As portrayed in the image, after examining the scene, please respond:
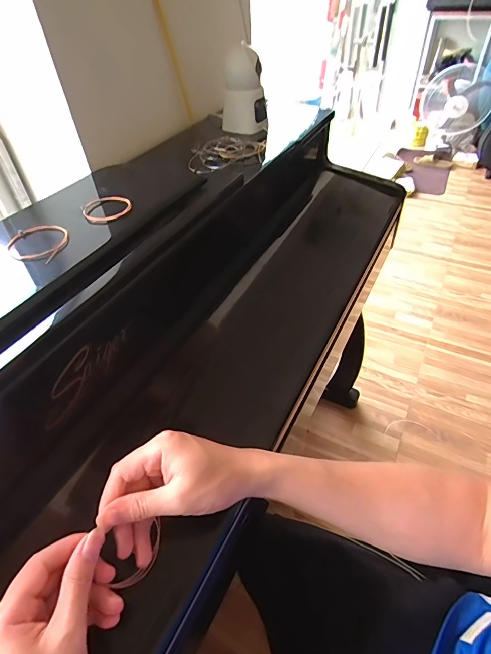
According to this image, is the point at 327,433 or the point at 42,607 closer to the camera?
the point at 42,607

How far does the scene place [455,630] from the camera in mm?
412

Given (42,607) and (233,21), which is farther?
(233,21)

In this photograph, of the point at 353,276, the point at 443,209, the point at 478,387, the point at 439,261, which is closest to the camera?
the point at 353,276

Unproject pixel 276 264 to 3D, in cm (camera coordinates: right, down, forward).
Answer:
(10.1, -20.2, 122.9)

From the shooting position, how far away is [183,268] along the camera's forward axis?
3.979 feet

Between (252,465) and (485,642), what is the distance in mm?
320

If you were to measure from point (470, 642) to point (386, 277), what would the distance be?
1504 mm

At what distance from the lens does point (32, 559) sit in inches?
10.43

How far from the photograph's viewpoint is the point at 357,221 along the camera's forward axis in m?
0.932

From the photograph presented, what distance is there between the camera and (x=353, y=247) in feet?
3.504

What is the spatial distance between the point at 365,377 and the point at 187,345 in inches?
26.80

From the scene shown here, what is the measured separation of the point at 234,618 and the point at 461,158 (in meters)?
2.542

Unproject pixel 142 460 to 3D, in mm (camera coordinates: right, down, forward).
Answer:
(-84, 110, 309)

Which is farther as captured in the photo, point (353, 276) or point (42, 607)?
point (353, 276)

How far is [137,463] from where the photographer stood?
0.308 m

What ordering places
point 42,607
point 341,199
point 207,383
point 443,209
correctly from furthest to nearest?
point 443,209 → point 207,383 → point 341,199 → point 42,607

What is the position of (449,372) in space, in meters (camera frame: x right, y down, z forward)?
(0.737, 0.166, 1.364)

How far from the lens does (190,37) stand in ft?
2.546

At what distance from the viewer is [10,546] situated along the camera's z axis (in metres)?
1.057

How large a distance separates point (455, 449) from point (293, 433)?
0.502 meters

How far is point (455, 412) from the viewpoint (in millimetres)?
1262

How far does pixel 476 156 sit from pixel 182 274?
207.7 cm
